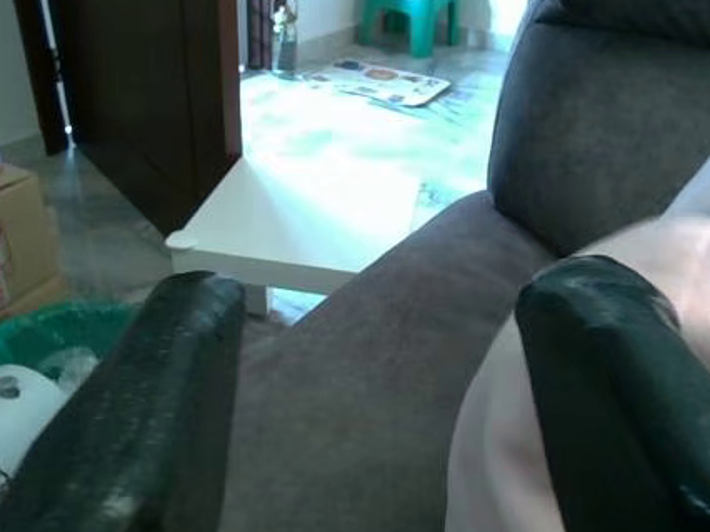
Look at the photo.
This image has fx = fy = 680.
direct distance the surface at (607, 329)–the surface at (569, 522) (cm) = 2.8
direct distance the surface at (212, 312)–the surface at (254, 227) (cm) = 94.5
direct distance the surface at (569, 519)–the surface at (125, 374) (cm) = 5.8
